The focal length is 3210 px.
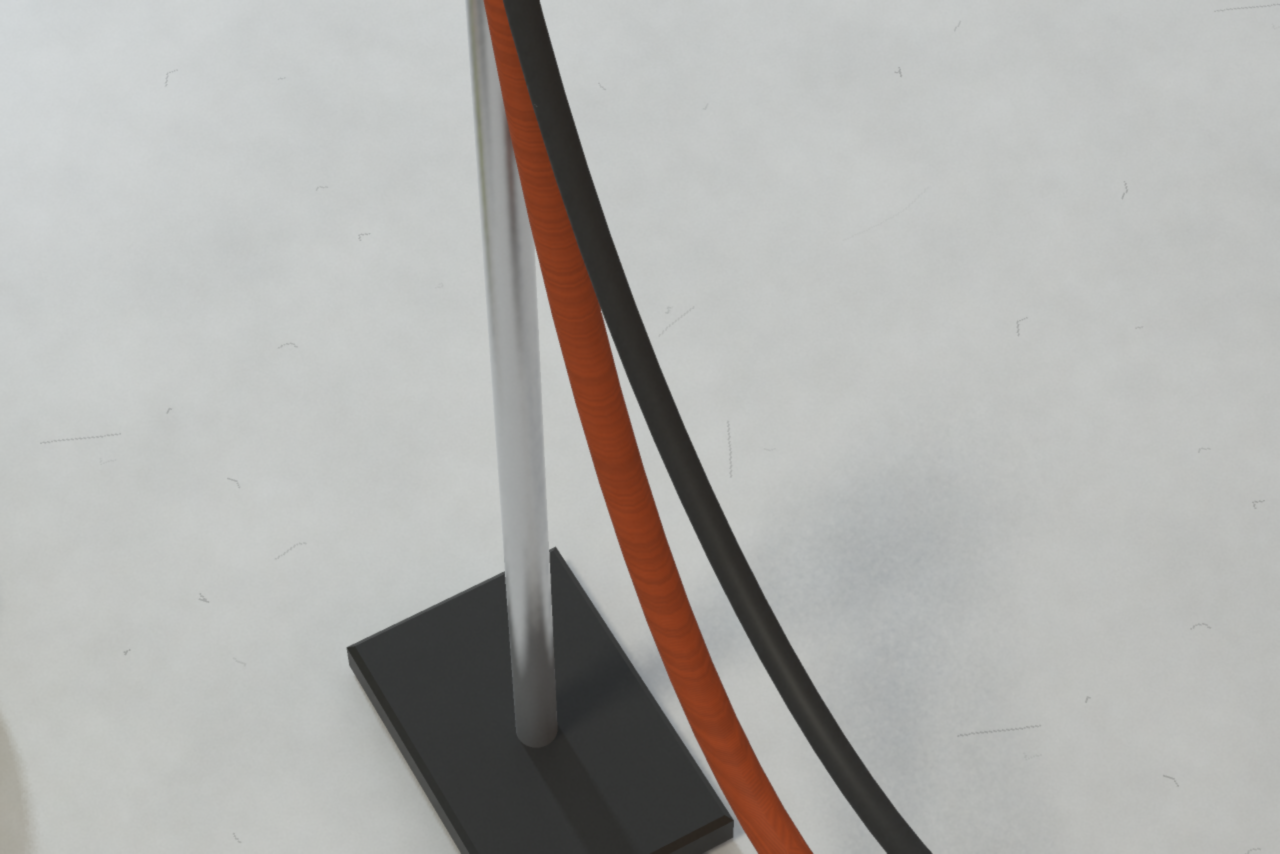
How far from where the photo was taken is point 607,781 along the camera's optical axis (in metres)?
0.93

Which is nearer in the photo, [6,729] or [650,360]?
[650,360]

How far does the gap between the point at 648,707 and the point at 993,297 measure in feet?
0.64

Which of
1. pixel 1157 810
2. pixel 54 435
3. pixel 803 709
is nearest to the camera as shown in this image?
pixel 803 709

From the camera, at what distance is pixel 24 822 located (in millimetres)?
938

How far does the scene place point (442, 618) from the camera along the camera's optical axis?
958 millimetres

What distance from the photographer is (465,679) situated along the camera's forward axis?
94.7 centimetres

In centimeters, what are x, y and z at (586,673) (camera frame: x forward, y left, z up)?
(94.8, 1.6, -7.3)

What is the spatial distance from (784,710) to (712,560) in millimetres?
275

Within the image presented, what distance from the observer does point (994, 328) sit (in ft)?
3.40

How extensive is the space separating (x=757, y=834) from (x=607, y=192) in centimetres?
36.3

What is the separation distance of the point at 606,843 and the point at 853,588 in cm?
12.1

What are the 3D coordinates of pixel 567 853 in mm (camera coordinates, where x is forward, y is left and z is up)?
(915, 21, -122)

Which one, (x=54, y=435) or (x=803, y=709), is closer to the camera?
(x=803, y=709)

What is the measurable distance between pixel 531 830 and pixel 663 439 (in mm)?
260

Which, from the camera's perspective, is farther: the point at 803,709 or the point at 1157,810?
the point at 1157,810

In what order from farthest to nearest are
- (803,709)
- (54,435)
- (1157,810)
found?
(54,435) → (1157,810) → (803,709)

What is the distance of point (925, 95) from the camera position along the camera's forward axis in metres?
1.09

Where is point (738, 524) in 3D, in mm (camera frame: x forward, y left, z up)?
(994, -31, -30)

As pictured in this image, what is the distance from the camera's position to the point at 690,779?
3.046ft

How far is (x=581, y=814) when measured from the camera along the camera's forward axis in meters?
0.92

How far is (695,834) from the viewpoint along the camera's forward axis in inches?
36.20

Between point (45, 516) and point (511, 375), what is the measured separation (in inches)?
10.69
